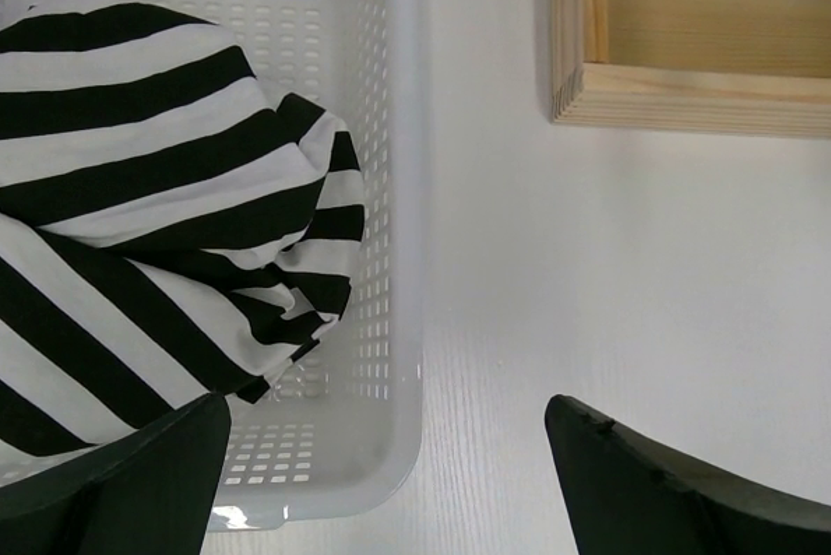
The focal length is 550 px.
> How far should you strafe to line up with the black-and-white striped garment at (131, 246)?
Probably 0.117 metres left.
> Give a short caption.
Striped cloth in a white basket
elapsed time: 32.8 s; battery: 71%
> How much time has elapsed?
32.8 s have elapsed.
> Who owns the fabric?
Can't tell from the photo.
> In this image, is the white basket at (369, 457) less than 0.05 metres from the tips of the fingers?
no
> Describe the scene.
A black-and-white striped cloth lies bunched up in a white perforated plastic basket on a pale surface. The corner of a light wooden box or tray is at the upper right. Two dark gripper fingers reach in from the bottom of the view.
